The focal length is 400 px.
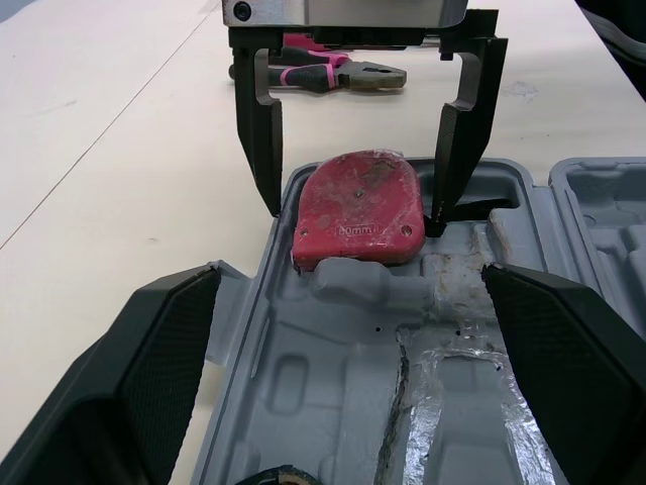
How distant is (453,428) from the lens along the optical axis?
0.128 metres

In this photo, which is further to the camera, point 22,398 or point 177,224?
point 177,224

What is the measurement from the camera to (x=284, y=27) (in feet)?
0.461

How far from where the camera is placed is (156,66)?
0.419 m

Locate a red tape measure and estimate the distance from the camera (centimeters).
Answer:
(356, 206), 18.0 centimeters

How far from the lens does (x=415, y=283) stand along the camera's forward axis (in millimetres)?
164

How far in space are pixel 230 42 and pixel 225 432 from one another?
0.142m

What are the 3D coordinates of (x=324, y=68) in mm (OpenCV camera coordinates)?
(5, -138, 307)

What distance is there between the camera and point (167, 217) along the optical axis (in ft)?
0.788

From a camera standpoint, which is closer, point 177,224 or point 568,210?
point 568,210

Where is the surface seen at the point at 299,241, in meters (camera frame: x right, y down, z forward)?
(-0.009, -0.001, 0.181)

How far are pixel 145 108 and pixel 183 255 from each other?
20.3 cm

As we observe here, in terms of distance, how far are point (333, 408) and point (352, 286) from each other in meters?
0.048

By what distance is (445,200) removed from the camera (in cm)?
17.1

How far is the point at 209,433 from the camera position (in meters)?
0.133

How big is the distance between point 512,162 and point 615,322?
14.3 centimetres

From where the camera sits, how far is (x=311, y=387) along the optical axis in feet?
0.474

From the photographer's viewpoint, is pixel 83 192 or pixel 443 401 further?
pixel 83 192
